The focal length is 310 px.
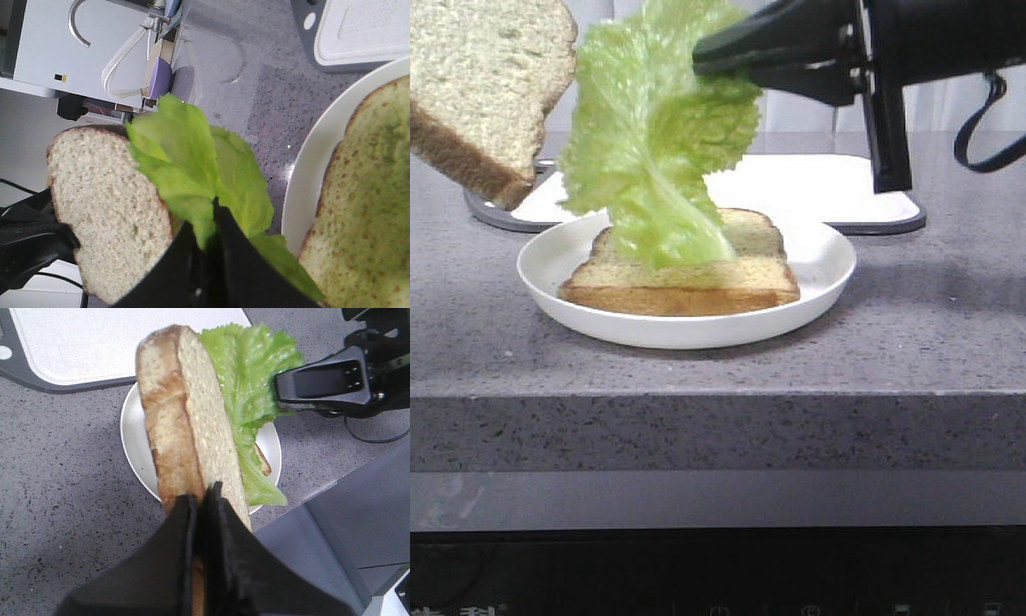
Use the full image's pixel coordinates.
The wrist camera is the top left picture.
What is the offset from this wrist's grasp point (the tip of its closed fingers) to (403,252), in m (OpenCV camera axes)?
(0.090, 0.017, 0.031)

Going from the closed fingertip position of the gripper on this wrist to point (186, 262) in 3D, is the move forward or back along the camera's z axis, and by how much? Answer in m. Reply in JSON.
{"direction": "back", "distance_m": 0.038}

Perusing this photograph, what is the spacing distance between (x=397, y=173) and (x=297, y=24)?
211mm

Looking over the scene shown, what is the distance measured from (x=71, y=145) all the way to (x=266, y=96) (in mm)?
233

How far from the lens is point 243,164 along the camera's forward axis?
0.15 metres

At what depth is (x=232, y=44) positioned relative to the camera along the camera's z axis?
0.52 m

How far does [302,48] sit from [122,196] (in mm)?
234

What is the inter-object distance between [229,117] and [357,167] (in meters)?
0.28

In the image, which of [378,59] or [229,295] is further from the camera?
[378,59]

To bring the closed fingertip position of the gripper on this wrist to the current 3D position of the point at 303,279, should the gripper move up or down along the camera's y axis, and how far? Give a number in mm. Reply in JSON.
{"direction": "down", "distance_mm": 23}

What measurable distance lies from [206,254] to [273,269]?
2.4 centimetres

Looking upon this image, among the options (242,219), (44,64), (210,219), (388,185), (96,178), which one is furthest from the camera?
(44,64)

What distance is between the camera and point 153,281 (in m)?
0.07

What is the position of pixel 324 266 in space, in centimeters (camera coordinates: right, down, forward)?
(7.2, 7.2, 19.0)

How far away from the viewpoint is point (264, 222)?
145 millimetres

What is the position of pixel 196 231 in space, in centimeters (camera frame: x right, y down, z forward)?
(-0.2, 2.5, 9.4)

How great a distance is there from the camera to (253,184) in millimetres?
146

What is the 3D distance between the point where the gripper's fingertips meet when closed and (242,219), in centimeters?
2.1

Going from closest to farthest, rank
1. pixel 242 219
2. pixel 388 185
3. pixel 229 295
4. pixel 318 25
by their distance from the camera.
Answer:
pixel 229 295
pixel 242 219
pixel 388 185
pixel 318 25

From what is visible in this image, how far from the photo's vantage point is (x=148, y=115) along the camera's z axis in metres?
0.12

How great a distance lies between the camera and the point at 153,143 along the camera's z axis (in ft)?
0.37

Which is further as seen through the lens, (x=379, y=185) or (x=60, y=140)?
(x=60, y=140)

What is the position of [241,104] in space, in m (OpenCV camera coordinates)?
(0.052, -0.056, 0.425)

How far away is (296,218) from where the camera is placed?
245 millimetres

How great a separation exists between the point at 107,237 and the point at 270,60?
274 millimetres

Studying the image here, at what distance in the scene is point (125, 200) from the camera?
0.625ft

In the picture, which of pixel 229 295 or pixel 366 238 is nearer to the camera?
pixel 229 295
